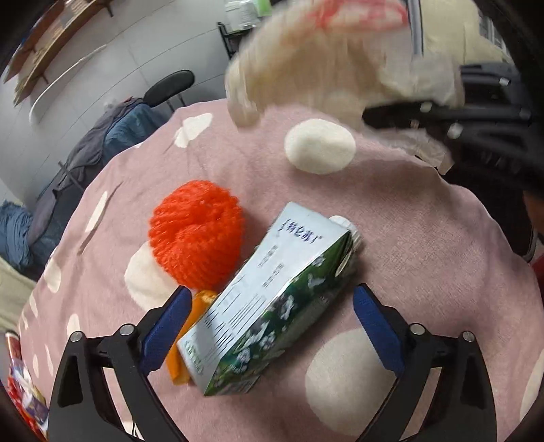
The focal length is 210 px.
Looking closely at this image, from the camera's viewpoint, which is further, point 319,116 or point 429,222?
point 319,116

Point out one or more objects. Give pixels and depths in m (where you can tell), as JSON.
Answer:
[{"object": "orange mesh ball", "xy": [197, 234]}, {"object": "carton", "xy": [268, 299], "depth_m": 0.093}]

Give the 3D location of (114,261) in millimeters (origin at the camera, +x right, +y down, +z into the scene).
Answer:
(-171, 36, 175)

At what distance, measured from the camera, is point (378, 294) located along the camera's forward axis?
0.107 m

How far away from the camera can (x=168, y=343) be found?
78 millimetres

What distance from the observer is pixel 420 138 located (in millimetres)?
80

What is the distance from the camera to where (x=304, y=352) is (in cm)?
11.1

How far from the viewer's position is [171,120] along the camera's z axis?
27.1 cm

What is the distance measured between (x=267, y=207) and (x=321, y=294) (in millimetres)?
93

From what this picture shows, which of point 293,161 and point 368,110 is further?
point 293,161

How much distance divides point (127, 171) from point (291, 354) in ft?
0.987

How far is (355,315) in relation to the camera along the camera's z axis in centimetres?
10.9

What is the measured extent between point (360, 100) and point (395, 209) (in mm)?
76

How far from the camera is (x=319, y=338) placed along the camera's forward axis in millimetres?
112

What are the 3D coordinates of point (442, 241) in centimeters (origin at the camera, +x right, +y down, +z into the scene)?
(10.6, 0.8, 9.9)

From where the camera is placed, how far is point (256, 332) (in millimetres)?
89

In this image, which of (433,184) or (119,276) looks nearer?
(433,184)

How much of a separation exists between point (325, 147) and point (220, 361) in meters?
0.176
